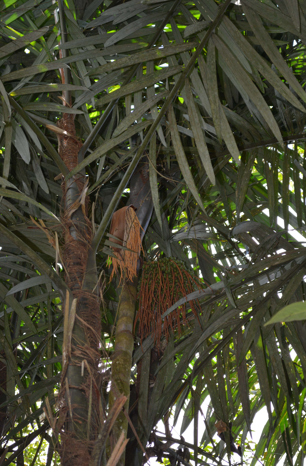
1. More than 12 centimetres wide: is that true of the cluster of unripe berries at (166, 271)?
yes
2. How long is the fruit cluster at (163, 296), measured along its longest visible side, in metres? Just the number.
0.453
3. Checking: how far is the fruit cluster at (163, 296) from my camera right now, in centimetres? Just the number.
328.6
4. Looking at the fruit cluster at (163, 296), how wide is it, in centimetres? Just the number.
29.4
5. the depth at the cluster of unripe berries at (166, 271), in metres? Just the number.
3.354
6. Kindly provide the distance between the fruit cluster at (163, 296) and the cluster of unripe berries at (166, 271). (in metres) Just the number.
0.143
